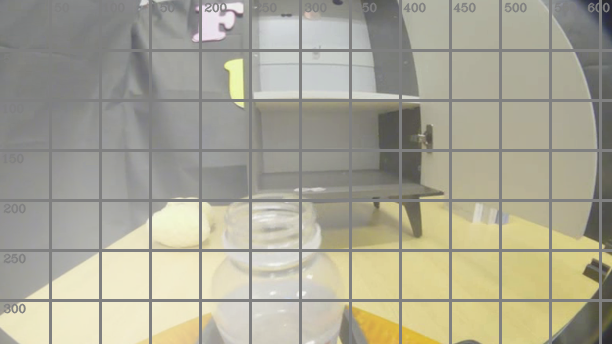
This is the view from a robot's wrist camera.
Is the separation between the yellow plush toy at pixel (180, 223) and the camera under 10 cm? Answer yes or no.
No.

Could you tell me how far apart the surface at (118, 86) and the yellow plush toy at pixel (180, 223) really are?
56.8 cm.

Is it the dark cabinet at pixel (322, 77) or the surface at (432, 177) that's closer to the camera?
The surface at (432, 177).

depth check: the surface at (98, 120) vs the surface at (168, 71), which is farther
The surface at (168, 71).

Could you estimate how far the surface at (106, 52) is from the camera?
46.6 cm.

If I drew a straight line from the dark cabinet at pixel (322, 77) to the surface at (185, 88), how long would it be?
40.4 cm.

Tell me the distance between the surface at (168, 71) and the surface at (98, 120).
25.7 cm.

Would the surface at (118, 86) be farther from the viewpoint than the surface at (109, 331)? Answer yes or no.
Yes.

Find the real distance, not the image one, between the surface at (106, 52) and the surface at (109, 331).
76.1 cm.

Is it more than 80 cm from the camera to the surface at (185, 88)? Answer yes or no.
No.

